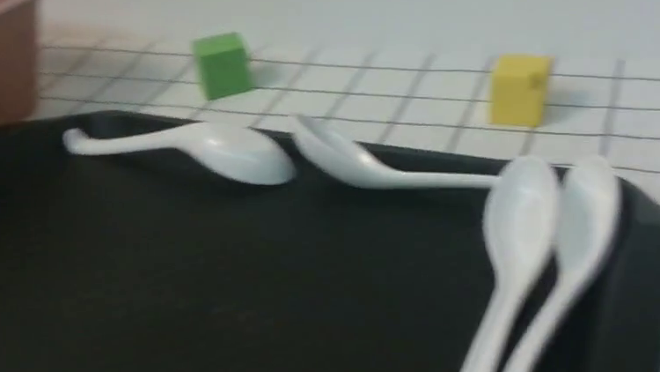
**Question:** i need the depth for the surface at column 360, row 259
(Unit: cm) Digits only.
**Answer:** 42.2

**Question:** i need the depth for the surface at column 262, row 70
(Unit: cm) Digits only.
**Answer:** 66.0

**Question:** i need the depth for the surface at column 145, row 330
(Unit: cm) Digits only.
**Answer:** 39.5

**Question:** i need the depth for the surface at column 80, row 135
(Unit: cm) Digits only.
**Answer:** 55.6

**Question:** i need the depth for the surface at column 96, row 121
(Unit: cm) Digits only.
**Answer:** 56.8

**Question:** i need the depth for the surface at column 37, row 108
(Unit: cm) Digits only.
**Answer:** 62.9

